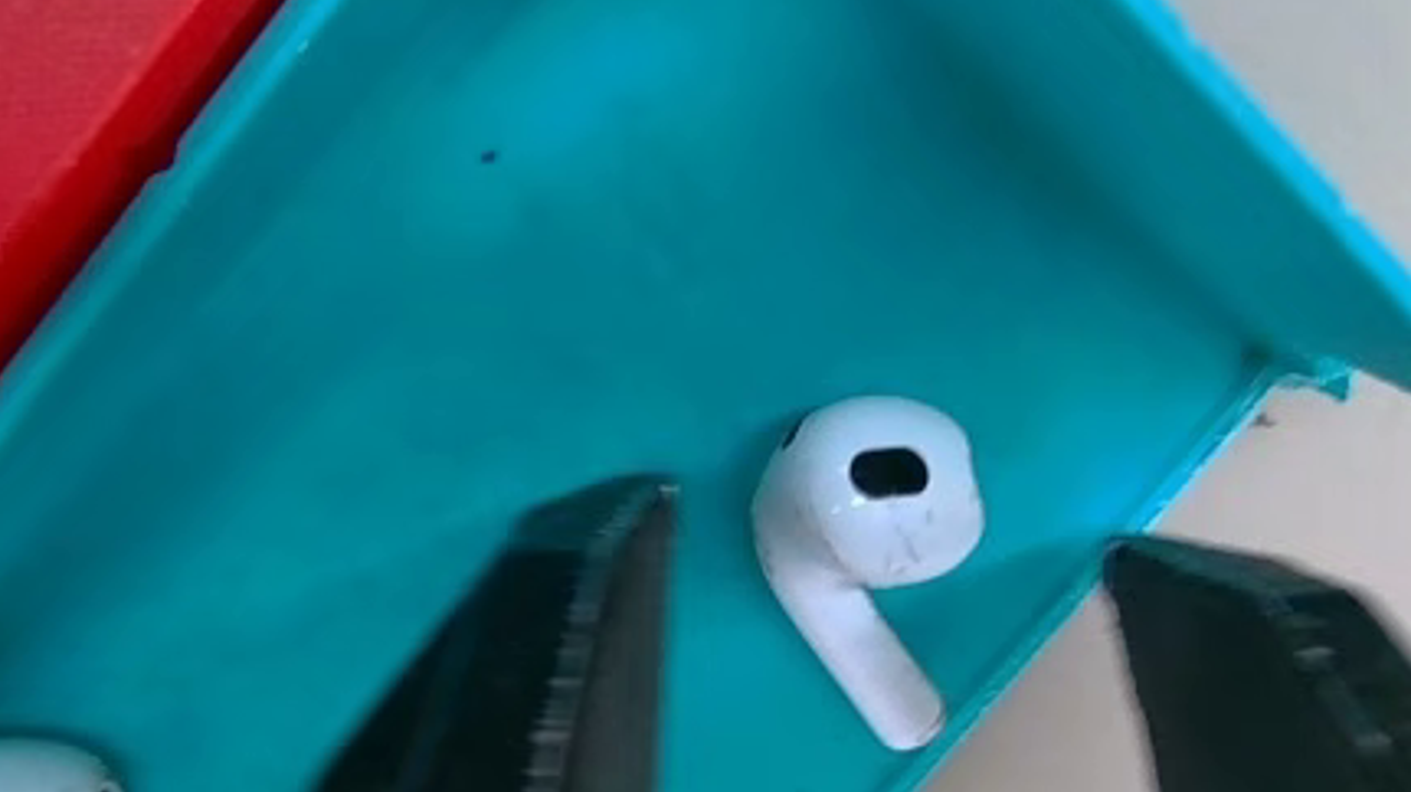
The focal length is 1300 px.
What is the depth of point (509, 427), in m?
0.115
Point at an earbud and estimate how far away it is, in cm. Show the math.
Position in the image: (862, 508)
Endpoints: (832, 678), (892, 396)
Size in pixels = √((892 - 832)² + (678 - 396)²) = 288 px
Physical size ≈ 2.5 cm
Depth = focal length × physical size / size in pixels = 1300 × 2.5 / 288 = 11.3 cm
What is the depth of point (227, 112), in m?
0.078
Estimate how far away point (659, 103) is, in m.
0.111
